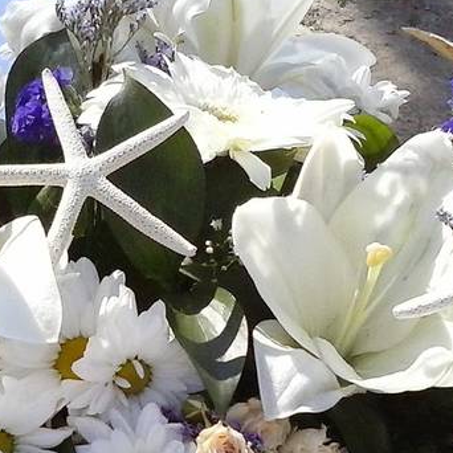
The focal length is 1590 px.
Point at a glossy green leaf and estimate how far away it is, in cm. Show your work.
Location: (152, 182)
Opposite edges: (134, 81), (171, 282)
Span in the image = √((171 - 134)² + (282 - 81)²) = 204 px
Real span ≈ 7.5 cm
Depth = focal length · real span / span in the image = 1590 · 7.5 / 204 = 58.5 cm
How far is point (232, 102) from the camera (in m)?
0.600
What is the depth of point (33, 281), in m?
0.512
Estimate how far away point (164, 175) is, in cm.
58.1
